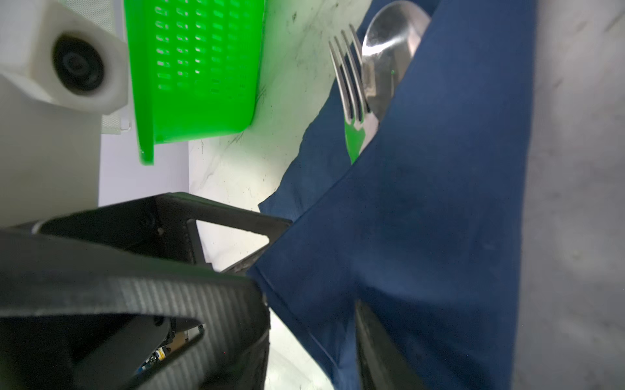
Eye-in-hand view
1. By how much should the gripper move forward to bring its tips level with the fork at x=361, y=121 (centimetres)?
Close to 5.8cm.
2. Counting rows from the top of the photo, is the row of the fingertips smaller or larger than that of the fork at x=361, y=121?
The row number is larger for the fingertips.
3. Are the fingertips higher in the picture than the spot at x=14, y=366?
Yes.
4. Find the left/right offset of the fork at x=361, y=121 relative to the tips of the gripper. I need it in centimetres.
Probably 3.0cm right.
